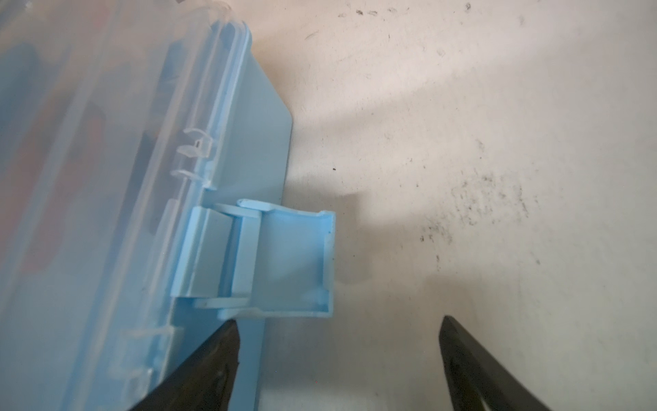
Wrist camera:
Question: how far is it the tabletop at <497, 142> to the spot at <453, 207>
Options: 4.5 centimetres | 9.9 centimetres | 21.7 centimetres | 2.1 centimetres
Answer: 4.5 centimetres

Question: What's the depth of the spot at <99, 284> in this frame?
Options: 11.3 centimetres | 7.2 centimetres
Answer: 7.2 centimetres

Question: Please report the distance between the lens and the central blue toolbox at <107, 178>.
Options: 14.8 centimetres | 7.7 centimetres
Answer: 7.7 centimetres

